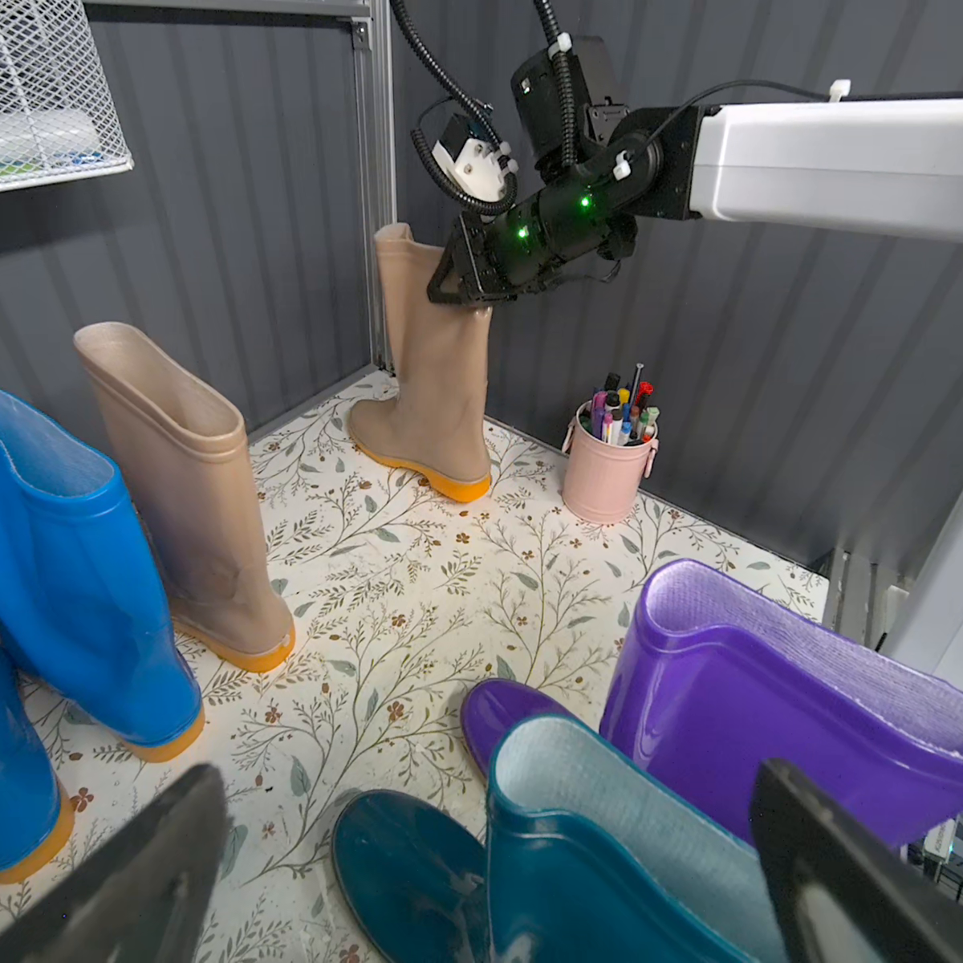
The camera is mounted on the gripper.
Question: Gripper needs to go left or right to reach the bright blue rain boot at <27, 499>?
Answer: left

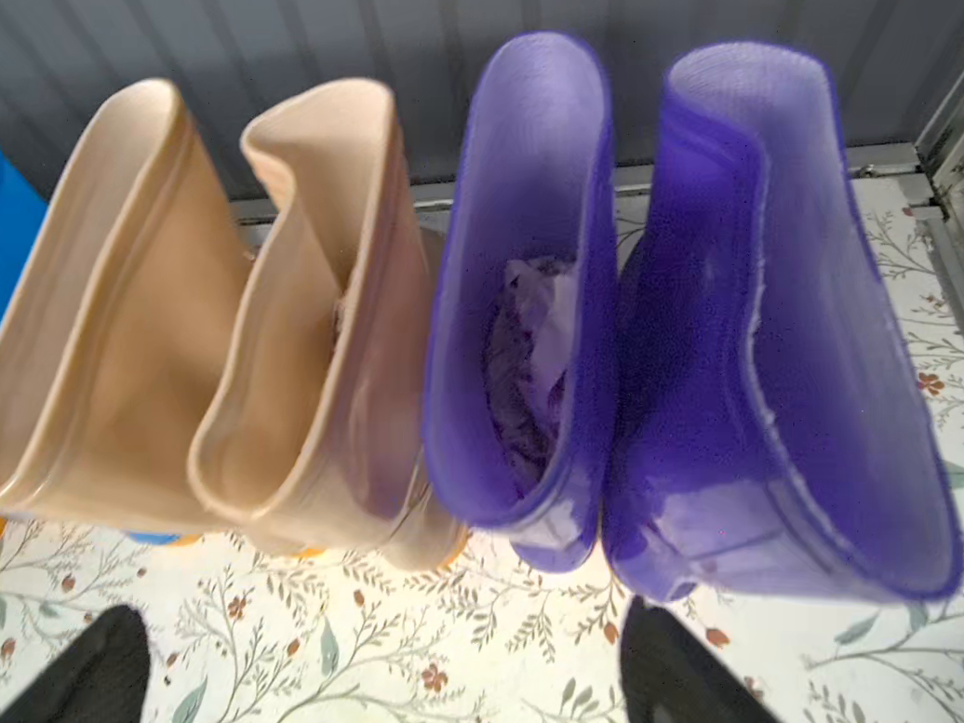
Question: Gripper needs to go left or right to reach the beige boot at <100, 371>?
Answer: left

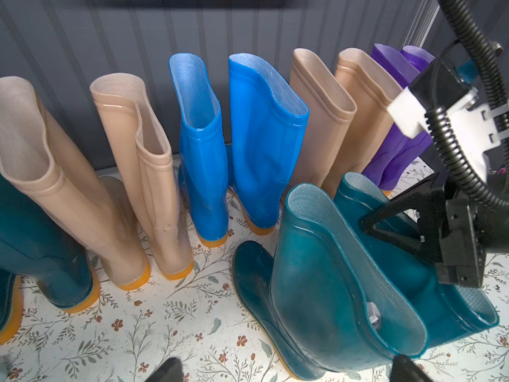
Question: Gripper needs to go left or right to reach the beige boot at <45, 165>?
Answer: left

